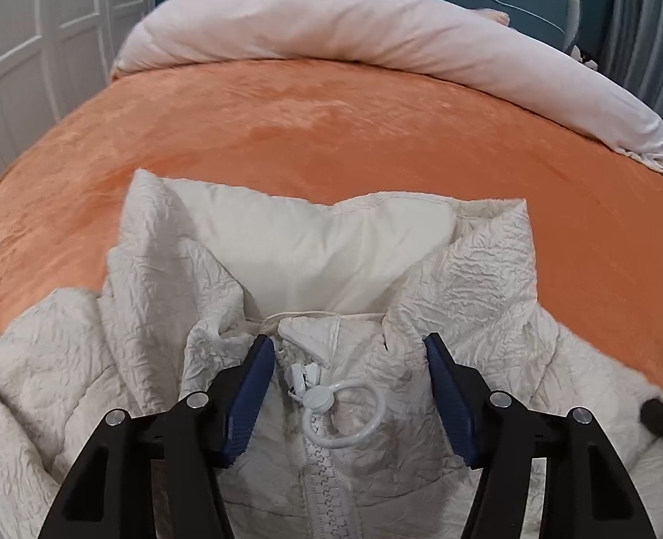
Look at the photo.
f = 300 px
**Find the orange bedspread and give the pixel.**
column 324, row 134

**Can you tell if the spot at pixel column 404, row 317 is closer to the camera than the rolled pale pink duvet near column 373, row 28? Answer yes or no.**
yes

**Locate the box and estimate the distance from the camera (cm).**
The camera can't see the box from here.

**Estimate how far the cream crinkled zip-up jacket near column 470, row 290 lies from the spot at pixel column 346, row 354 in the physical scene. Reply in plain English.**
The Euclidean distance from the spot at pixel column 346, row 354 to the cream crinkled zip-up jacket near column 470, row 290 measures 5.6 cm.

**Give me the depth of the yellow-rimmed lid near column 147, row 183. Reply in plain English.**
I can't see the yellow-rimmed lid here.

**In the actual world, the spot at pixel column 130, row 370 is how far from the spot at pixel column 448, row 408? Reply in plain English.**
Between the spot at pixel column 130, row 370 and the spot at pixel column 448, row 408, the distance is 11.3 cm.

